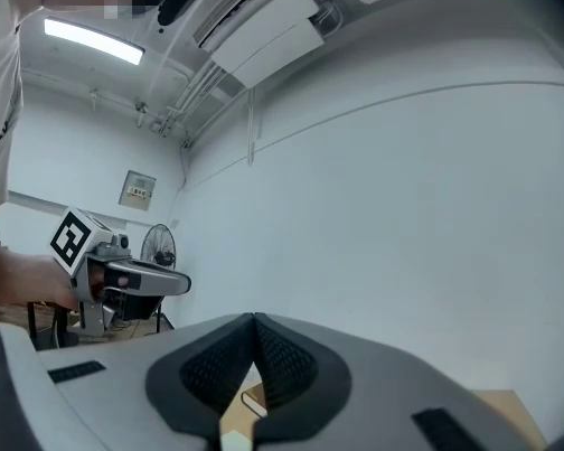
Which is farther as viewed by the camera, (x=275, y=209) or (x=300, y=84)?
(x=300, y=84)

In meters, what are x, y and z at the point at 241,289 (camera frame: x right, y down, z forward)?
(-0.292, 0.469, 1.161)

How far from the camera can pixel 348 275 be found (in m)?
0.763

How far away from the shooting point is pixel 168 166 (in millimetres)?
2306

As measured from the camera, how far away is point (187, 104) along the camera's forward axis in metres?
1.775

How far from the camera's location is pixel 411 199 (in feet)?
2.176

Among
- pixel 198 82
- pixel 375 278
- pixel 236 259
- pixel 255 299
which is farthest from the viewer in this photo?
pixel 198 82

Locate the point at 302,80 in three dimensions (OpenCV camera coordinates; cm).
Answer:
(22.6, -131.1, 128.0)

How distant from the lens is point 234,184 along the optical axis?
150.9 cm

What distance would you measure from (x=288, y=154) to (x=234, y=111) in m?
1.399

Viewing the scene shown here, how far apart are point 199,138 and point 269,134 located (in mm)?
1672

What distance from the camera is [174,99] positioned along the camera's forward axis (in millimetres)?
1805

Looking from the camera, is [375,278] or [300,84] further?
[300,84]

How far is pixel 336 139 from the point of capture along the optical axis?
96.5 centimetres

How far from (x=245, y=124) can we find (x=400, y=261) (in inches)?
72.02

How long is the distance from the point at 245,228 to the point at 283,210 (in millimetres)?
365

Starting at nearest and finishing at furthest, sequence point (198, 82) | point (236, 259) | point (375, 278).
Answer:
point (375, 278) → point (236, 259) → point (198, 82)

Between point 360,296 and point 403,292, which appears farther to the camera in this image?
point 360,296

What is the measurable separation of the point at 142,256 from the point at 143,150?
5.536 feet

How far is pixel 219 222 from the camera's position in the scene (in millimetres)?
1518

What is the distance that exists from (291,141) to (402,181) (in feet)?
2.619

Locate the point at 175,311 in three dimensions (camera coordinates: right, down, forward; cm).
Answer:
(-138.1, 114.2, 179.0)

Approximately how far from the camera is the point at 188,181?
92.10 inches
